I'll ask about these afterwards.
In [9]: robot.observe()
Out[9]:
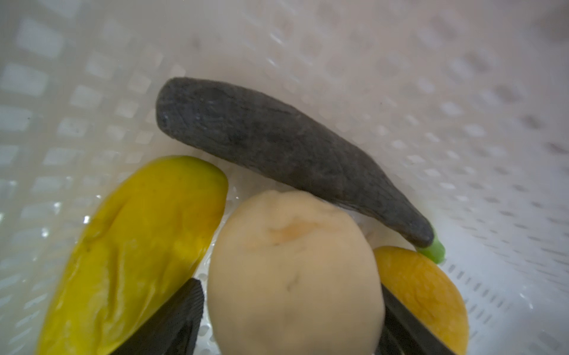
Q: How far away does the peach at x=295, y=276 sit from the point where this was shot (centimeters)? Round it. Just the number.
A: 6
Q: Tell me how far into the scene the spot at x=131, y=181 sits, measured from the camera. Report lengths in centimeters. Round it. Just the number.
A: 8
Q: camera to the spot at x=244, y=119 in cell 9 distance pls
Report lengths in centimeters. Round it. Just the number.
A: 8
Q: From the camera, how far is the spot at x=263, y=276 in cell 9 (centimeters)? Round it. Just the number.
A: 6
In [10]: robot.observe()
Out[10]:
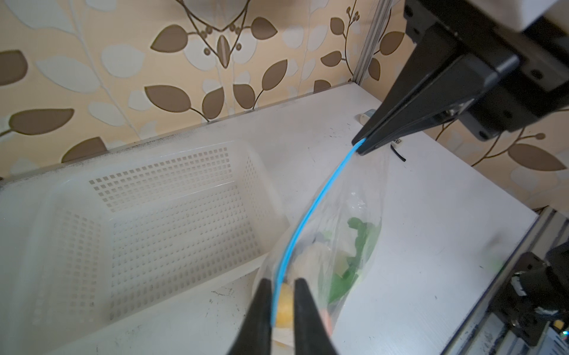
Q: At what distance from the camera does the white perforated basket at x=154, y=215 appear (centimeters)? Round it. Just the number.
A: 42
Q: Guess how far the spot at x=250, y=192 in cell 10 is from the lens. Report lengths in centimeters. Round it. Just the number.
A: 43
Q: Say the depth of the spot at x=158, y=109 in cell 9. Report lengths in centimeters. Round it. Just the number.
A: 8
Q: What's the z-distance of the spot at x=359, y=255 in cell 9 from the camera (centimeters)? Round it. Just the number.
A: 7
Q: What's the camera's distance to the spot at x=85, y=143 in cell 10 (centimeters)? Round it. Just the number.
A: 50
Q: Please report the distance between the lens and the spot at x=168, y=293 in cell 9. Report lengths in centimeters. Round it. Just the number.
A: 8
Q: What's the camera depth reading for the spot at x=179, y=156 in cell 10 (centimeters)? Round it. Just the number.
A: 40
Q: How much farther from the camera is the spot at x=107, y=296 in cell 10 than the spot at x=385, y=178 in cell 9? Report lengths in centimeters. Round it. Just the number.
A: 23
